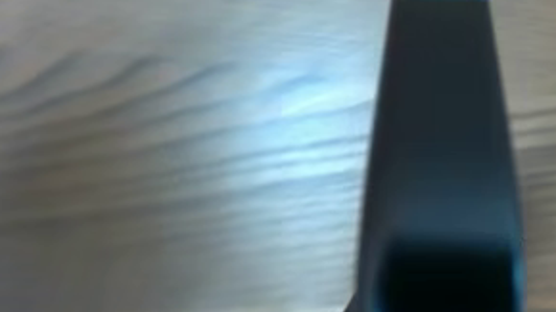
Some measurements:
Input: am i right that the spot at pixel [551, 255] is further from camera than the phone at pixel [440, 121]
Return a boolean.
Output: true
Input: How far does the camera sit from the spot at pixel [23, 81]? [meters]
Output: 0.306
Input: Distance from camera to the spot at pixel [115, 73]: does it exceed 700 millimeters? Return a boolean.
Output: false
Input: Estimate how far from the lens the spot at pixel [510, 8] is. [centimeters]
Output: 34.7
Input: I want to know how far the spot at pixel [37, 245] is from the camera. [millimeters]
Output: 306
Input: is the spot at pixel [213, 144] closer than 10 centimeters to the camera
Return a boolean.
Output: false
